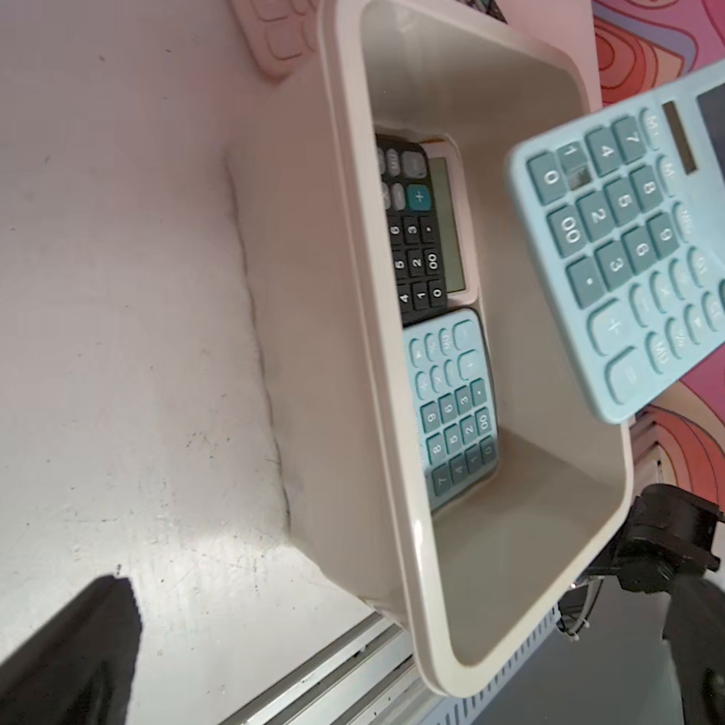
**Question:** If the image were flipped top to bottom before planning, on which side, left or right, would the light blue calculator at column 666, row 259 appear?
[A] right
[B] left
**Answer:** A

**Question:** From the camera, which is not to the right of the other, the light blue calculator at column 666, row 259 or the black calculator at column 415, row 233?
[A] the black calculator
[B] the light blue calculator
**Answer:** A

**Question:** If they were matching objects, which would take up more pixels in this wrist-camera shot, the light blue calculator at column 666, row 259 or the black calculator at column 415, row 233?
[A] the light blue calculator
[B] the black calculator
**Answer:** A

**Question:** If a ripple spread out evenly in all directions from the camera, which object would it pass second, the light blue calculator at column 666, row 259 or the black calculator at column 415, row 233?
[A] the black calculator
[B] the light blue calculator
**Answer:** A

